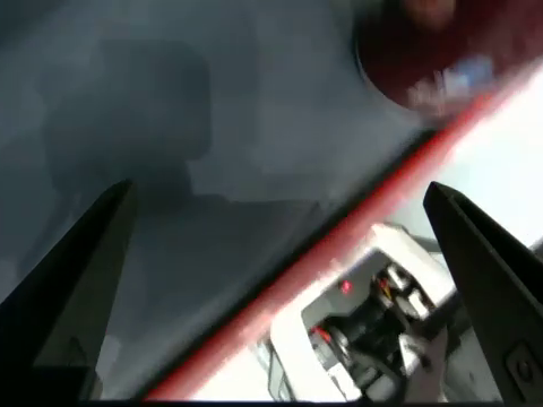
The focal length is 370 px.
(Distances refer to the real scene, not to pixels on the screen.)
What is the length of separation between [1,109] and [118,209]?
8.3 centimetres

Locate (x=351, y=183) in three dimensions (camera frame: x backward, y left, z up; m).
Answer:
(-0.166, -0.035, 0.008)

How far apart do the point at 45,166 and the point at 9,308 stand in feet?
0.29

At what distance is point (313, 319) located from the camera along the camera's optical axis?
3.013ft

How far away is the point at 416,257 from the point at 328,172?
92.5cm

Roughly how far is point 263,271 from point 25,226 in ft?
0.31

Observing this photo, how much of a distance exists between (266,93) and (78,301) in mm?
116

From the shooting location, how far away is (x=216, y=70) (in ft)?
0.53

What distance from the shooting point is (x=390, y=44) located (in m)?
0.15

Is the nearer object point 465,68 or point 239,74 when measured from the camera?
point 465,68

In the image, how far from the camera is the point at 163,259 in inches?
5.86

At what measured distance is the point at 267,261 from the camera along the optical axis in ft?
0.51

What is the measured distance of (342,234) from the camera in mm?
167

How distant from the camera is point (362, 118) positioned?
0.558 ft

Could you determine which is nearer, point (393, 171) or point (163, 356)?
point (163, 356)

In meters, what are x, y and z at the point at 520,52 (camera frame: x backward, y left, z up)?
(-0.118, -0.076, 0.046)

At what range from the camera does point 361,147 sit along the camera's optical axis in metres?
0.17

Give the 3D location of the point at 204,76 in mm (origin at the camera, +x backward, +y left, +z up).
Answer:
(-160, 29, 54)

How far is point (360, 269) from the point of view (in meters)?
0.96

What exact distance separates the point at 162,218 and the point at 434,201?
10.2 cm
